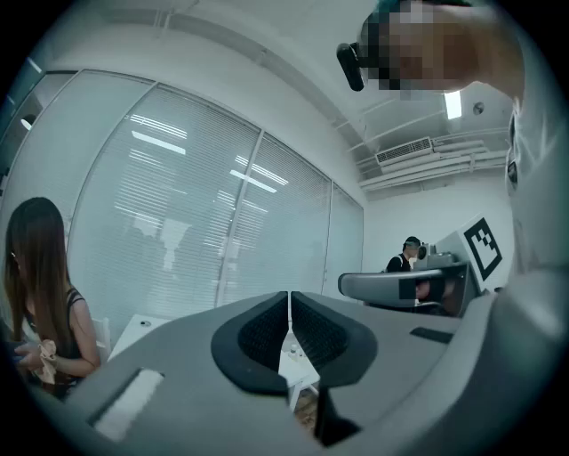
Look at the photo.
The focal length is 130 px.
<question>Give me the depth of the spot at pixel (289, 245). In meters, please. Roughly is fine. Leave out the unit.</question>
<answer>1.2</answer>
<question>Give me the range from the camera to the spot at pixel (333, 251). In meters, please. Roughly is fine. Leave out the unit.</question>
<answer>1.6</answer>
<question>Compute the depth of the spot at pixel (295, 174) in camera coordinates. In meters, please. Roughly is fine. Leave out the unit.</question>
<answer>1.3</answer>
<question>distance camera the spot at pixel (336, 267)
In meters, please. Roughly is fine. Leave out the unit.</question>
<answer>1.6</answer>
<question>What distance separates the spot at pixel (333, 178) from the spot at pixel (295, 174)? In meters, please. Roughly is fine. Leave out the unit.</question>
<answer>0.7</answer>
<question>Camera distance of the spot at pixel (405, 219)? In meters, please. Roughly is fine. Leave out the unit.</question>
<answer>1.7</answer>
